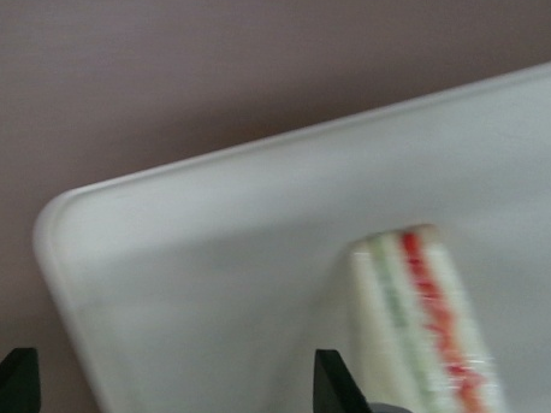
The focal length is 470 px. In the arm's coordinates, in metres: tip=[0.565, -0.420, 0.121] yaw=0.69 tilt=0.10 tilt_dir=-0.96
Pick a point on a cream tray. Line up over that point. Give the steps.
Cream tray: pixel (212, 259)
Going straight down, the gripper lands at: (195, 239)
Offset right in the picture ≈ 0.010 m
Offset up in the picture ≈ -0.013 m
Picture right, in the arm's axes = (cos(yaw), sin(yaw)) = (cos(0.69), sin(0.69)) = (0.771, 0.637)
Picture up, in the arm's axes = (-sin(yaw), cos(yaw)) = (-0.637, 0.771)
Move = offset right × picture right + offset up × picture up = 0.010 × (0.771, 0.637) + (-0.013) × (-0.637, 0.771) = (0.016, -0.004) m
Goal = tip + move = (0.565, -0.420) + (0.016, -0.004) = (0.581, -0.424) m
Distance to move = √(0.016² + (-0.004)²) = 0.016 m
Lined up already (within 0.02 m)? 0.016 < 0.02, so yes
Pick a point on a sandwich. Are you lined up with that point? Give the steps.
Sandwich: pixel (427, 331)
Going straight down, the gripper lands at: (195, 239)
Offset right in the picture ≈ 0.114 m
Offset up in the picture ≈ -0.025 m
Picture right, in the arm's axes = (cos(yaw), sin(yaw)) = (cos(0.69), sin(0.69)) = (0.771, 0.637)
Picture up, in the arm's axes = (-sin(yaw), cos(yaw)) = (-0.637, 0.771)
Move = offset right × picture right + offset up × picture up = 0.114 × (0.771, 0.637) + (-0.025) × (-0.637, 0.771) = (0.104, 0.053) m
Goal = tip + move = (0.565, -0.420) + (0.104, 0.053) = (0.669, -0.367) m
Distance to move = √(0.104² + 0.053²) = 0.117 m
Lined up (within 0.02 m)? 0.117 ≥ 0.02, so no
